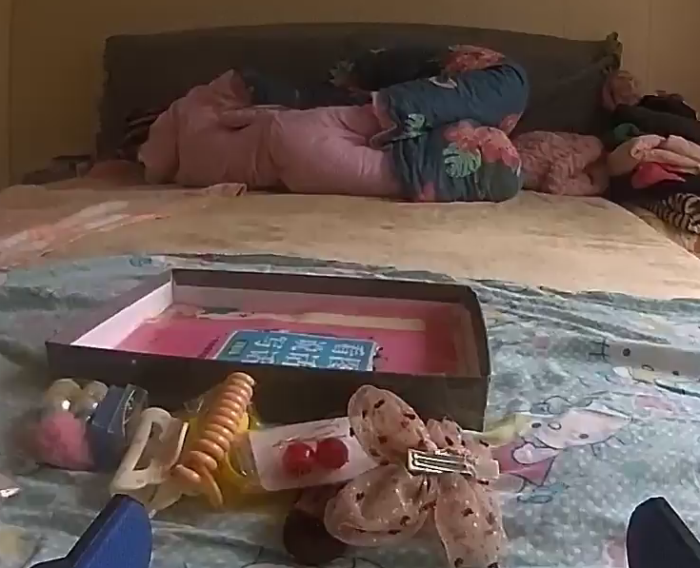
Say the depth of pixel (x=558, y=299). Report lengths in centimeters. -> 63.8cm
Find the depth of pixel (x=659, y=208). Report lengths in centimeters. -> 160.0cm
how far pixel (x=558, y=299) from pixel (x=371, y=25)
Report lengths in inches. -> 78.6in
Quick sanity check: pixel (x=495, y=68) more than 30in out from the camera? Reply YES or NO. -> YES
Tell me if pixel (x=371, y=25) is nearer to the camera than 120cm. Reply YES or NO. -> NO
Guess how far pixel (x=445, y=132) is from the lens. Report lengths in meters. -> 1.447m
